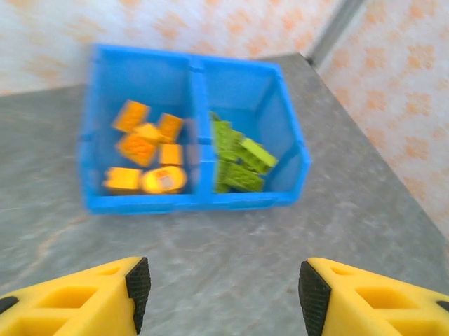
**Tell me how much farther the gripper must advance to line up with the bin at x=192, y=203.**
Around 0.253 metres to go.

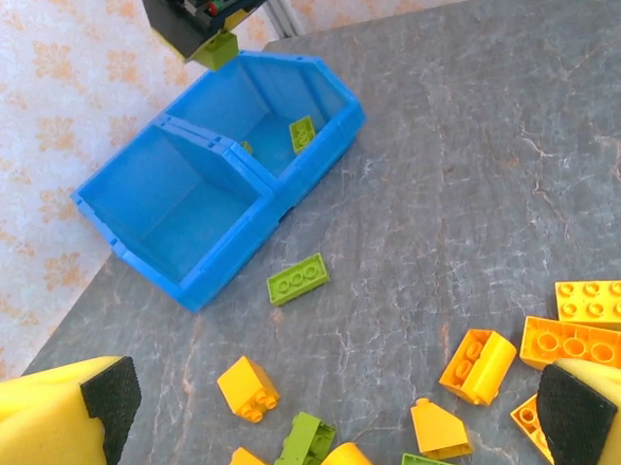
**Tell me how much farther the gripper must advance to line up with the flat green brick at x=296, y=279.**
Around 0.290 metres to go.

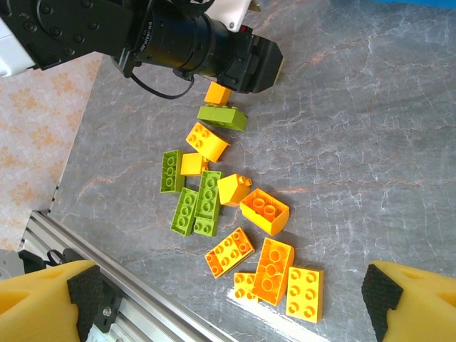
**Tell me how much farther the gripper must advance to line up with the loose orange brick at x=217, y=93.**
Around 0.347 metres to go.

